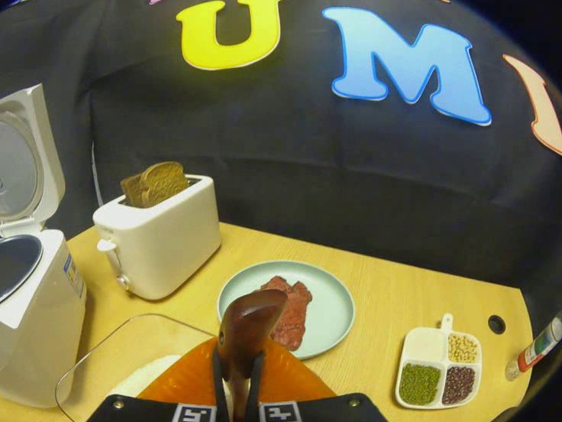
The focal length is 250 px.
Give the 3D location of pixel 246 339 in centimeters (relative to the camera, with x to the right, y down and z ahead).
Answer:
(-1.3, 6.2, 9.2)

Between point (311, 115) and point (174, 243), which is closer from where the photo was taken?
point (174, 243)

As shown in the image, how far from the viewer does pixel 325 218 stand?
1.830ft

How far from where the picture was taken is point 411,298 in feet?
1.199

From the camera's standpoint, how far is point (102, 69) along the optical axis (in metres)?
0.487

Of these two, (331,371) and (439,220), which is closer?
(331,371)

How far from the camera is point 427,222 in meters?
0.478

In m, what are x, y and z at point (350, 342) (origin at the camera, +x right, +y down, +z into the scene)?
(0.108, 0.203, 0.292)

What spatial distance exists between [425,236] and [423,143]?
0.229 metres

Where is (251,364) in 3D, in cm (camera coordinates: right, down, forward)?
(-1.1, 8.5, 9.8)

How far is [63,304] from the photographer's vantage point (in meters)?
0.185

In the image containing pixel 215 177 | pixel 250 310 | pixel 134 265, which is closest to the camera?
pixel 250 310

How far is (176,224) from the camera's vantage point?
13.80 inches

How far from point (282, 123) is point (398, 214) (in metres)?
0.330

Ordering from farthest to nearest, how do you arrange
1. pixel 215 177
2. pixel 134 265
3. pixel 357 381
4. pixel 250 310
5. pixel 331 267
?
pixel 215 177
pixel 331 267
pixel 134 265
pixel 357 381
pixel 250 310

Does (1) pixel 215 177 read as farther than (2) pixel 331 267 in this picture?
Yes

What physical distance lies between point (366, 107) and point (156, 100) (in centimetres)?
50.4

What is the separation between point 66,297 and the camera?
7.73 inches

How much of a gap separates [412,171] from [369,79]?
231 mm

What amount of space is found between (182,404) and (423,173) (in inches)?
21.54

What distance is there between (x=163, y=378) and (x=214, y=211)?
387 millimetres

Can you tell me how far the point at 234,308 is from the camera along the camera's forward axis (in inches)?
3.61

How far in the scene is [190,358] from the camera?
0.313ft
